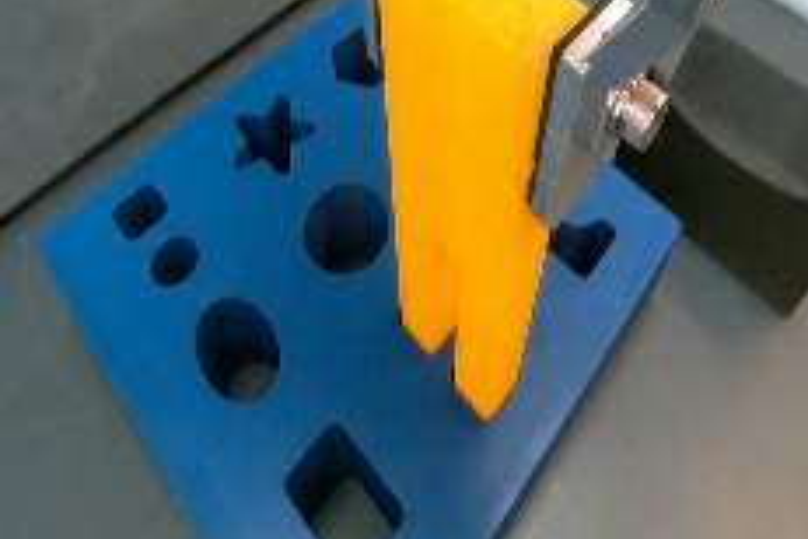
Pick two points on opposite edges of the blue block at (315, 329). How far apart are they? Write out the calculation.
True size ≈ 23.6 cm
Edge pixels: (102, 189), (537, 475)
Size in the image = √((537 - 102)² + (475 - 189)²) = 521 px
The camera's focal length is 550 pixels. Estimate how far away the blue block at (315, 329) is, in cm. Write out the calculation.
Distance = focal length × true size / size in the image = 550 × 23.6 / 521 = 24.9 cm
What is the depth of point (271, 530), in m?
0.20
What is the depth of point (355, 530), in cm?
24.8
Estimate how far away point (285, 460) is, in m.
0.22
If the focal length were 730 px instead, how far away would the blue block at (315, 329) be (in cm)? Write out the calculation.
Distance = focal length × true size / size in the image = 730 × 23.6 / 521 = 33.1 cm
